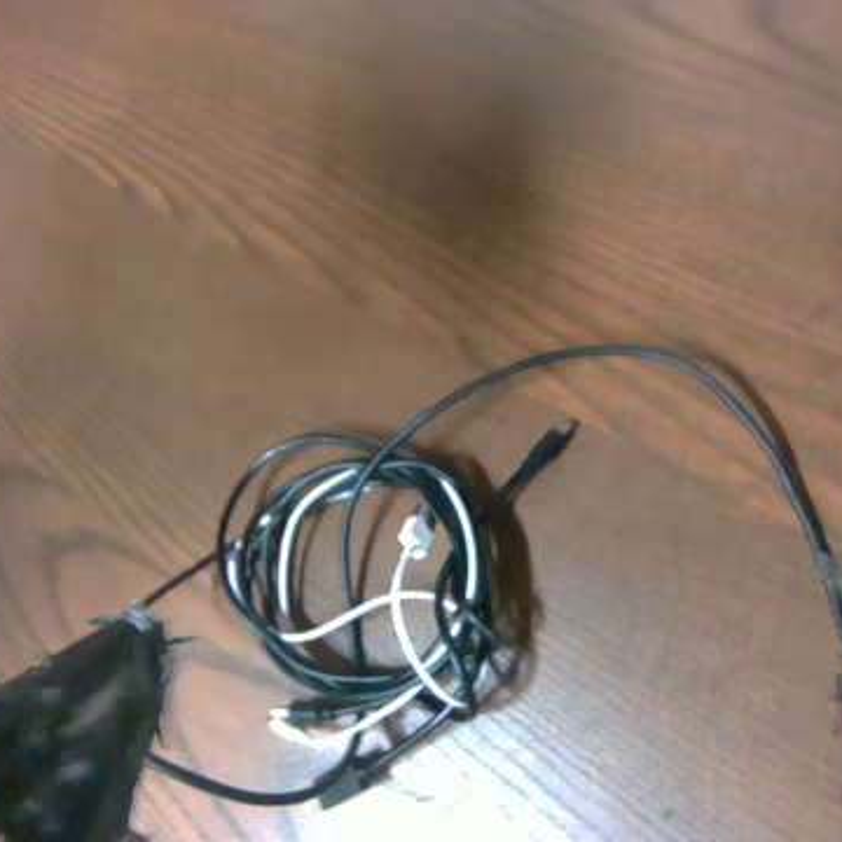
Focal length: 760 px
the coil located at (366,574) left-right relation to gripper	left
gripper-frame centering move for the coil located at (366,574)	left 6.1 cm, down 15.9 cm
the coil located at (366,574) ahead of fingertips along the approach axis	24.3 cm
